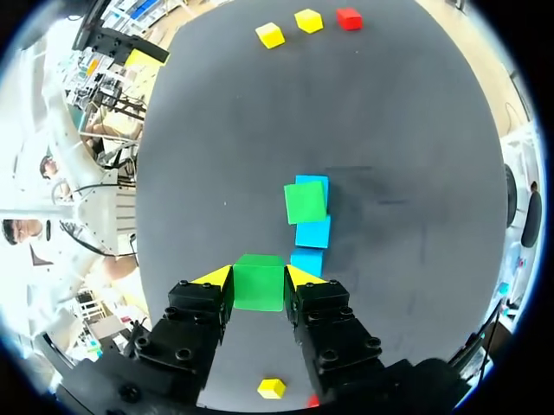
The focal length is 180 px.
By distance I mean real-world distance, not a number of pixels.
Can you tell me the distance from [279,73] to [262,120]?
0.077 meters

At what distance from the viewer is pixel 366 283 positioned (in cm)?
16.4

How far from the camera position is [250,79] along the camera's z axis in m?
0.219

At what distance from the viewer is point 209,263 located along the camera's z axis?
23.2cm

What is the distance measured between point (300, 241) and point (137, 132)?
195.2 centimetres

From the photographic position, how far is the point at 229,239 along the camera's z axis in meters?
0.221

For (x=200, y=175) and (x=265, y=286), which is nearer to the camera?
(x=265, y=286)

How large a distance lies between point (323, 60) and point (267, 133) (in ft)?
0.447

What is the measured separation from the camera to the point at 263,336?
7.99 inches

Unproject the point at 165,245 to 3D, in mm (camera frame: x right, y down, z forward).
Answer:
(-163, 74, 264)

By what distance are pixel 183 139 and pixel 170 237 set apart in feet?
0.511

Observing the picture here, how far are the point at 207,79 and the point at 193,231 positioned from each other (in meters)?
0.248

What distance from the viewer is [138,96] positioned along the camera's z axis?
150.3 cm

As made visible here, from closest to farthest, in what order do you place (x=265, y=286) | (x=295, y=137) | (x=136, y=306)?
(x=265, y=286) → (x=295, y=137) → (x=136, y=306)

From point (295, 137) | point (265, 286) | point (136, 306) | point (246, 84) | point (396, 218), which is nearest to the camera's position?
point (265, 286)

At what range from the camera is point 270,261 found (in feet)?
0.373

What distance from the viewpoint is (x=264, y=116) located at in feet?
0.689

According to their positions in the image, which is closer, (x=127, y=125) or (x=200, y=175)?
(x=200, y=175)

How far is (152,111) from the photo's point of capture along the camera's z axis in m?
0.295

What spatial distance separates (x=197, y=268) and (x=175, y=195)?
11.4 centimetres

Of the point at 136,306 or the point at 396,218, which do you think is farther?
the point at 136,306

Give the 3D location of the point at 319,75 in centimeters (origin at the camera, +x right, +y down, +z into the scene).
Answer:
(7.0, -16.0, 18.6)

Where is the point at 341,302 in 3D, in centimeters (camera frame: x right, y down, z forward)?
(3.1, 4.1, 6.2)
